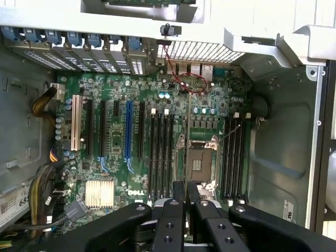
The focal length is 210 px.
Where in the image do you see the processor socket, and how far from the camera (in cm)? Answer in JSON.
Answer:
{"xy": [201, 163], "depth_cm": 35.0}

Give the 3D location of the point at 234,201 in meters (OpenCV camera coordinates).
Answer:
(0.116, 0.128, 0.358)

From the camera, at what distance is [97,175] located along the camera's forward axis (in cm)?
33.4

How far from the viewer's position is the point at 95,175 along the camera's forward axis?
334 millimetres

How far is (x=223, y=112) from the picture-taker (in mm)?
346

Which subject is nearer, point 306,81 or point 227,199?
point 306,81

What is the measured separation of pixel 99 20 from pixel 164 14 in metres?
0.200

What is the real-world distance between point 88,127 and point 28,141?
0.084 m

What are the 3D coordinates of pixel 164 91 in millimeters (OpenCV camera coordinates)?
(-5, -60, 340)

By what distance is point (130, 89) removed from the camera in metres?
0.335

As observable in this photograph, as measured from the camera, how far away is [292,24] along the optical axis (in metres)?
0.375

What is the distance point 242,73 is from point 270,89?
0.213 ft

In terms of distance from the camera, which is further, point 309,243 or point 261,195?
point 261,195

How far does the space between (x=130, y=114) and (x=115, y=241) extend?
0.840ft

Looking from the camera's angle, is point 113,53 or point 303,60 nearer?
point 303,60

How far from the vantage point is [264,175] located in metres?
0.314

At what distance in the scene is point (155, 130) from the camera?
33.9cm

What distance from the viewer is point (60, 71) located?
0.325 metres
